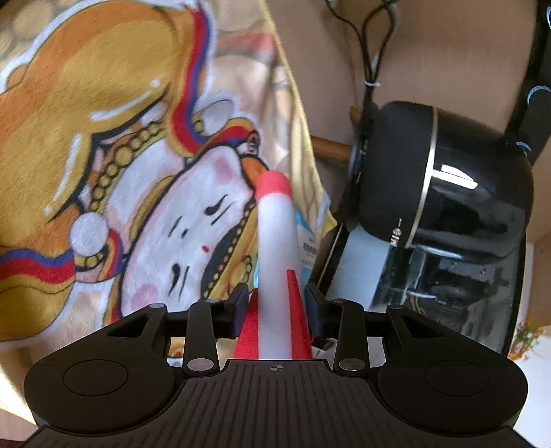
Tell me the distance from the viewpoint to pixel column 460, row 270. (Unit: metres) 0.375 metres.
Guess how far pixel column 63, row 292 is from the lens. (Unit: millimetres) 96 millimetres.
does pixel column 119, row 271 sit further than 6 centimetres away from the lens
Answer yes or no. Yes.
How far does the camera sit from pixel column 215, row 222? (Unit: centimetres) 19.4 centimetres.
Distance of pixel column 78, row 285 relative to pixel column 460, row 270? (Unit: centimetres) 52.0 centimetres.
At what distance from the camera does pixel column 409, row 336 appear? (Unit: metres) 0.068 metres.
